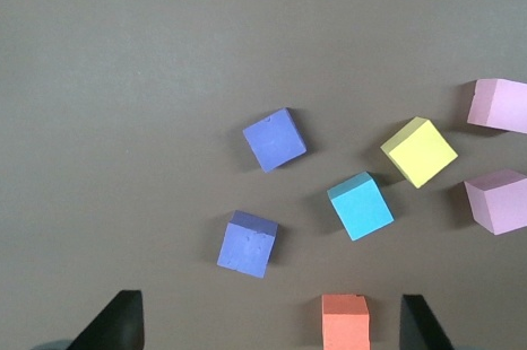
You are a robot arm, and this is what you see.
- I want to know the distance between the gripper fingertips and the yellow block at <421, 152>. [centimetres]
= 41.3
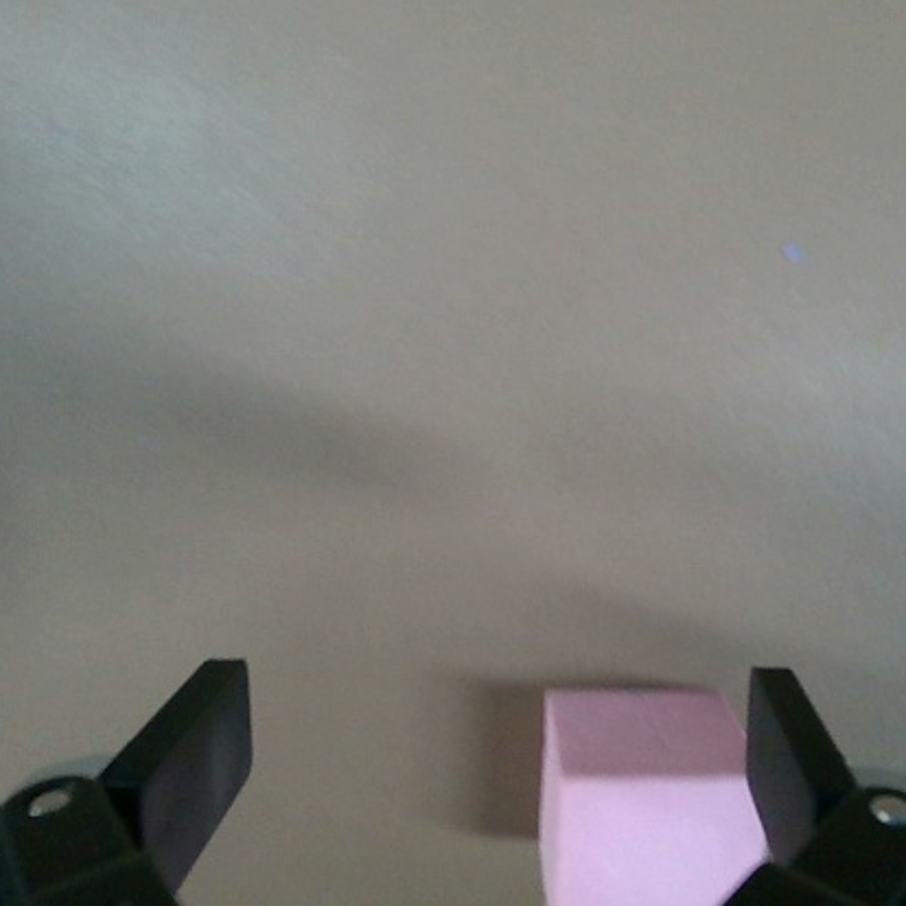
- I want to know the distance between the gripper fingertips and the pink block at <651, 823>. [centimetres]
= 11.7
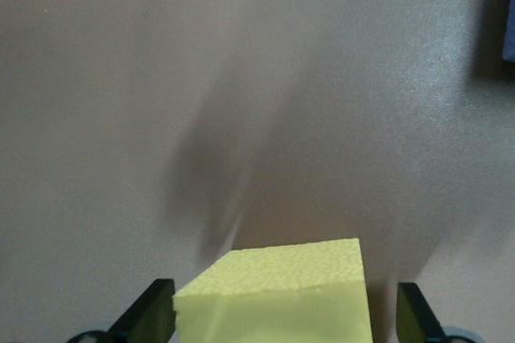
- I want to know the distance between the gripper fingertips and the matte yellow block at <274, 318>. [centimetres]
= 5.3
